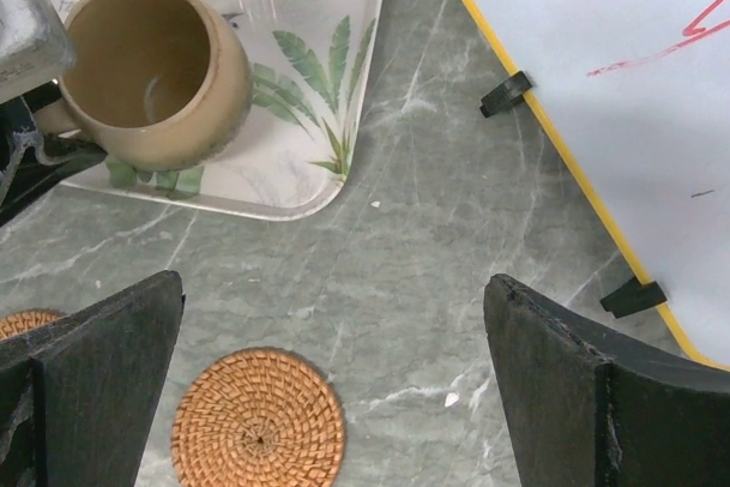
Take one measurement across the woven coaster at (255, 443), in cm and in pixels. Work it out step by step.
Physical span ≈ 10.7 cm
Edge pixels: (173, 429), (343, 429)
Apparent span = 343 - 173 = 170 px
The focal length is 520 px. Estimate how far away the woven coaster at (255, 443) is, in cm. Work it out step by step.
Depth = focal length * physical span / apparent span = 520 * 10.7 / 170 = 32.7 cm
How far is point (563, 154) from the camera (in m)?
0.330
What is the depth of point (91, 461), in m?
0.100
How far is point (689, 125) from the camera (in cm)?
27.3
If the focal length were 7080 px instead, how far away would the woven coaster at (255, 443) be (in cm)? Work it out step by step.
Depth = focal length * physical span / apparent span = 7080 * 10.7 / 170 = 445.6 cm
